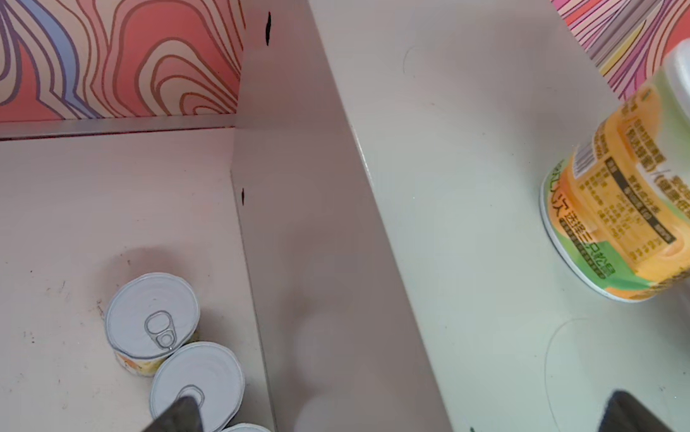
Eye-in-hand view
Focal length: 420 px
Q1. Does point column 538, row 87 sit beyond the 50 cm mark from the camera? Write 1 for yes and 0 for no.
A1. 0

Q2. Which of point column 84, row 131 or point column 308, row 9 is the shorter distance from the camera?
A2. point column 308, row 9

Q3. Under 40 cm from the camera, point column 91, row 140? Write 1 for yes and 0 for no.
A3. 0

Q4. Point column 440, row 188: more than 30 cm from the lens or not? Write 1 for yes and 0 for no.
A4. 0

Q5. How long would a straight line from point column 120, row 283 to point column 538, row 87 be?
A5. 44.3 cm

